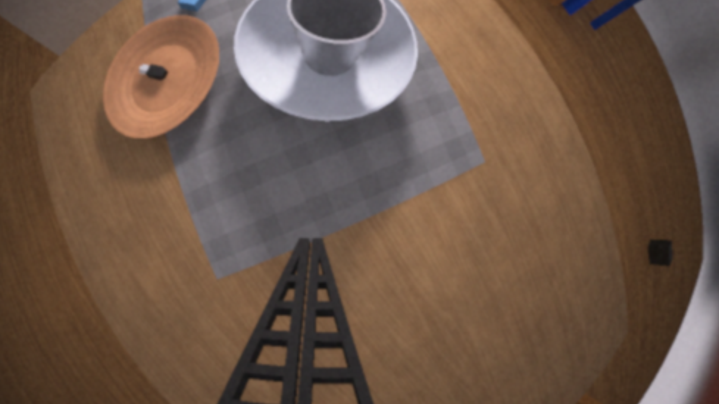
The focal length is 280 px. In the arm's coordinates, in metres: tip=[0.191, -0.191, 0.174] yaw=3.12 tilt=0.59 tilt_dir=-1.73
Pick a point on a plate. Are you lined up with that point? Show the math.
Plate: pixel (168, 96)
Where the gripper would land: (309, 221)
Offset right in the picture ≈ -0.170 m
Offset up in the picture ≈ 0.144 m
Picture right, in the arm's axes = (cos(yaw), sin(yaw)) = (cos(3.12), sin(3.12)) = (-1.000, 0.022)
Picture up, in the arm's axes = (-sin(yaw), cos(yaw)) = (-0.022, -1.000)
Move = offset right × picture right + offset up × picture up = -0.170 × (-1.000, 0.022) + 0.144 × (-0.022, -1.000) = (0.167, -0.148) m
New position = tip + move = (0.191, -0.191) + (0.167, -0.148) = (0.358, -0.339) m
Length of the move = √(0.167² + (-0.148)²) = 0.223 m
Lined up (within 0.02 m)? 0.223 ≥ 0.02, so no
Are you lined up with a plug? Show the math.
Plug: pixel (153, 71)
Where the gripper would land: (309, 221)
Offset right in the picture ≈ -0.191 m
Offset up in the picture ≈ 0.175 m
Picture right, in the arm's axes = (cos(yaw), sin(yaw)) = (cos(3.12), sin(3.12)) = (-1.000, 0.022)
Picture up, in the arm's axes = (-sin(yaw), cos(yaw)) = (-0.022, -1.000)
Move = offset right × picture right + offset up × picture up = -0.191 × (-1.000, 0.022) + 0.175 × (-0.022, -1.000) = (0.187, -0.179) m
New position = tip + move = (0.191, -0.191) + (0.187, -0.179) = (0.378, -0.370) m
Length of the move = √(0.187² + (-0.179)²) = 0.259 m
Lined up (within 0.02 m)? 0.259 ≥ 0.02, so no
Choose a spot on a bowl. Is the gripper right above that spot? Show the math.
Bowl: pixel (313, 90)
Where the gripper would land: (309, 221)
Offset right in the picture ≈ 0.004 m
Offset up in the picture ≈ 0.142 m
Picture right, in the arm's axes = (cos(yaw), sin(yaw)) = (cos(3.12), sin(3.12)) = (-1.000, 0.022)
Picture up, in the arm's axes = (-sin(yaw), cos(yaw)) = (-0.022, -1.000)
Move = offset right × picture right + offset up × picture up = 0.004 × (-1.000, 0.022) + 0.142 × (-0.022, -1.000) = (-0.007, -0.142) m
New position = tip + move = (0.191, -0.191) + (-0.007, -0.142) = (0.184, -0.333) m
Length of the move = √((-0.007)² + (-0.142)²) = 0.142 m
Lined up (within 0.02 m)? 0.142 ≥ 0.02, so no
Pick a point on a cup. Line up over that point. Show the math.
Cup: pixel (334, 18)
Where the gripper would land: (309, 221)
Offset right in the picture ≈ 0.025 m
Offset up in the picture ≈ 0.223 m
Picture right, in the arm's axes = (cos(yaw), sin(yaw)) = (cos(3.12), sin(3.12)) = (-1.000, 0.022)
Picture up, in the arm's axes = (-sin(yaw), cos(yaw)) = (-0.022, -1.000)
Move = offset right × picture right + offset up × picture up = 0.025 × (-1.000, 0.022) + 0.223 × (-0.022, -1.000) = (-0.030, -0.222) m
New position = tip + move = (0.191, -0.191) + (-0.030, -0.222) = (0.161, -0.413) m
Length of the move = √((-0.030)² + (-0.222)²) = 0.224 m
Lined up before the move (within 0.02 m)? 0.224 ≥ 0.02, so no
